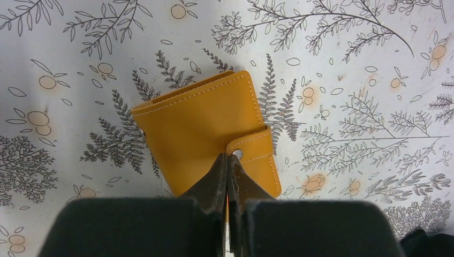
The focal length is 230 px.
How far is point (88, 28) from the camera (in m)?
0.13
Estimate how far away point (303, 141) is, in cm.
18.8
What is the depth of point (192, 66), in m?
0.15
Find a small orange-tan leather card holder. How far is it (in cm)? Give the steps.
Position in the image: (201, 121)
Edges: (160, 168), (269, 127)
Apparent span = sqrt((269 - 160)**2 + (168 - 127)**2) = 116 px
Actual span ~ 8.1 cm
Depth = focal length * actual span / apparent span = 230 * 8.1 / 116 = 16.1 cm
